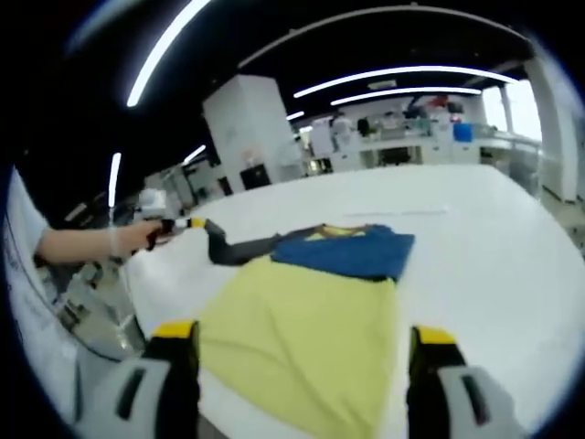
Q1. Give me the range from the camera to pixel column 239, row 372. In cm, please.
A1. 21.1 cm.

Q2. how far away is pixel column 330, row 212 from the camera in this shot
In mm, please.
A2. 617 mm.

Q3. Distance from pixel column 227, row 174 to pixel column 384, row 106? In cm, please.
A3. 551.8 cm.

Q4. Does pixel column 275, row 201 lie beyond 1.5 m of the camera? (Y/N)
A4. N.

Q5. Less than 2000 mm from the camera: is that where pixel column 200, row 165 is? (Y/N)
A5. N.

